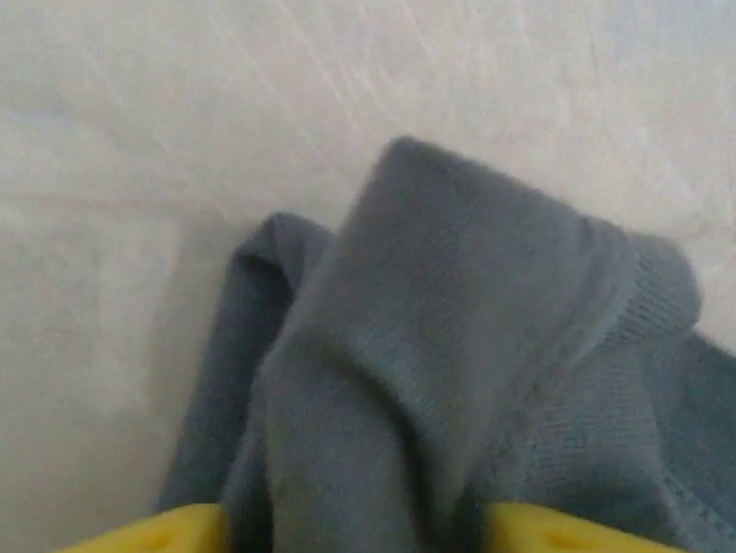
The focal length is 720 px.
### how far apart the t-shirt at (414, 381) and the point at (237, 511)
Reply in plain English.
Just about 2.9 centimeters.

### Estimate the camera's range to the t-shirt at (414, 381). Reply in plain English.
That's 8.8 centimeters.

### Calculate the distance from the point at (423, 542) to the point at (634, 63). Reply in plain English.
That's roughly 11.6 centimeters.

